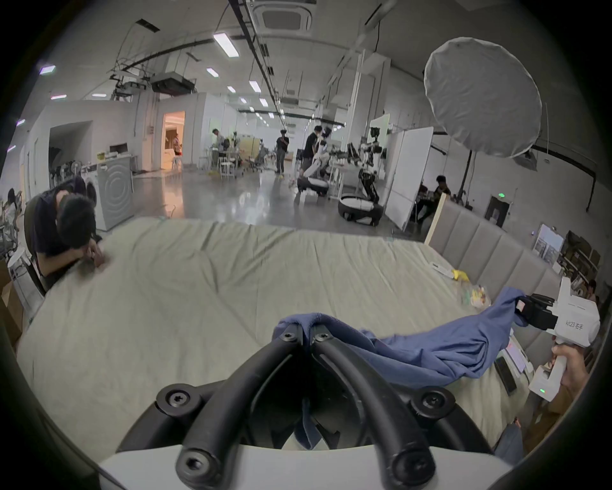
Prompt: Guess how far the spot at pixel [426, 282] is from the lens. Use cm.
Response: ~70.7 centimeters.

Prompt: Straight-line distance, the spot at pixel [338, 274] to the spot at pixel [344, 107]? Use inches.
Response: ~290.6 inches.

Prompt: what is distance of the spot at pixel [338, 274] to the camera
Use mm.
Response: ~683 millimeters.

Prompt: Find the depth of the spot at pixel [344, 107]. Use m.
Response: ~5.551 meters.

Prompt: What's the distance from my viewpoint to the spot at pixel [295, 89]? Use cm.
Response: ~541.9 centimeters.

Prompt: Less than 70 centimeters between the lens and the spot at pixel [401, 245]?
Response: Nope.

